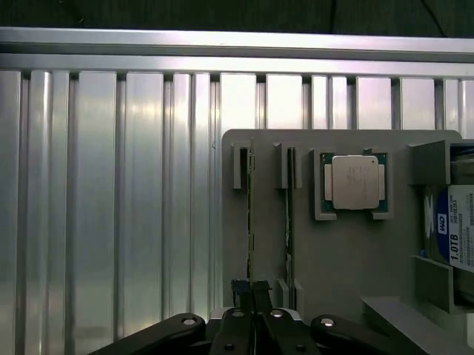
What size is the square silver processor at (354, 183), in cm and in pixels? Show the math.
Physical span ≈ 4.3 cm
Edges: (354, 155), (354, 209)
Apparent span = 209 - 155 = 54 px
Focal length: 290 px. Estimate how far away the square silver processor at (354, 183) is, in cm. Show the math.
Depth = focal length × physical span / apparent span = 290 × 4.3 / 54 = 23.1 cm
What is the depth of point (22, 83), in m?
0.24
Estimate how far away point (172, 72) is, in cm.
25.1
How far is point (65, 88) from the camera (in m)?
0.24
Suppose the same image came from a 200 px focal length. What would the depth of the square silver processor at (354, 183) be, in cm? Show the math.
Depth = focal length × physical span / apparent span = 200 × 4.3 / 54 = 15.9 cm
